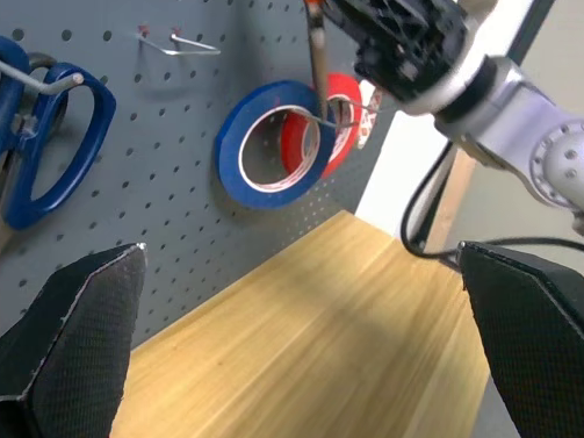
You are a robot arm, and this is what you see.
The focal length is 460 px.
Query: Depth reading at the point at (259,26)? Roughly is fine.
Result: 13 inches
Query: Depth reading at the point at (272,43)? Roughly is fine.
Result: 14 inches
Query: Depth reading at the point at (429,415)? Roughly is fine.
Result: 17 inches
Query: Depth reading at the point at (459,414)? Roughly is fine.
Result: 18 inches
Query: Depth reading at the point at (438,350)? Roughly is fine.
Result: 20 inches
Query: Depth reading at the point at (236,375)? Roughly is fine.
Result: 16 inches
